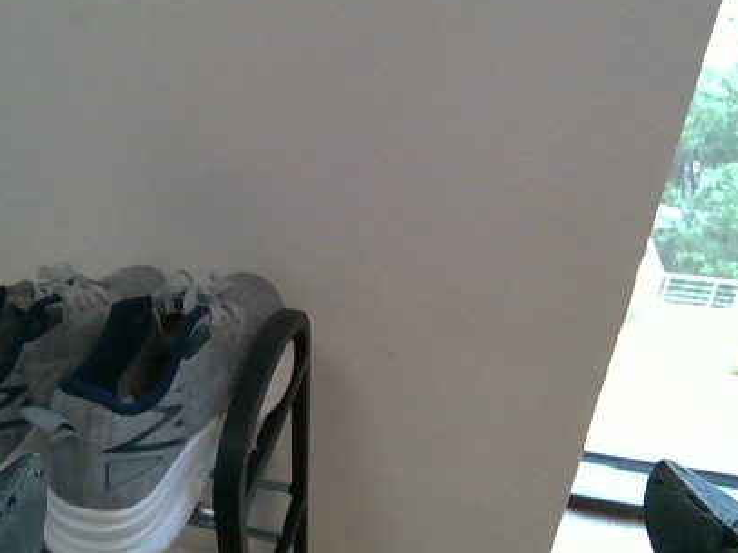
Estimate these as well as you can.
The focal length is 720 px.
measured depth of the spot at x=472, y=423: 25.4 inches
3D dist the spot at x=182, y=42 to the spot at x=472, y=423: 15.6 inches
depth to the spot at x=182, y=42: 20.4 inches
